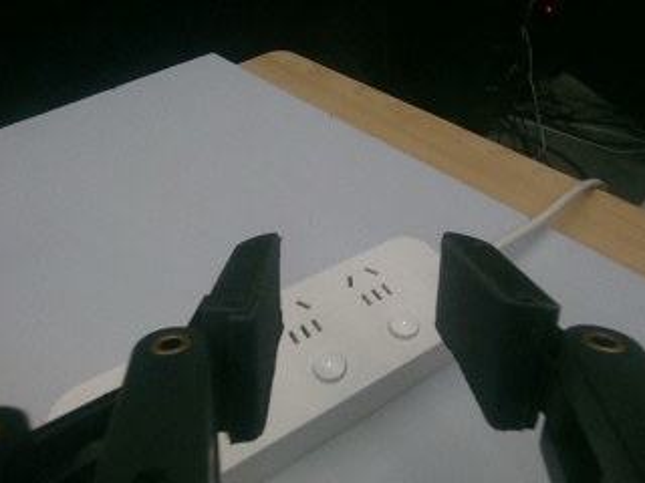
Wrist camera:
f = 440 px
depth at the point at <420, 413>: 21.5 centimetres.
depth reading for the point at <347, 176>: 35.0 centimetres.
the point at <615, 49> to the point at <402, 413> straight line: 195.8 centimetres.
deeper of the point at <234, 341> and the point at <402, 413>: The point at <402, 413>.
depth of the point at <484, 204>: 32.6 centimetres.
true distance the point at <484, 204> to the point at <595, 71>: 183.8 centimetres.
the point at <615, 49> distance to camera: 165.0 centimetres.
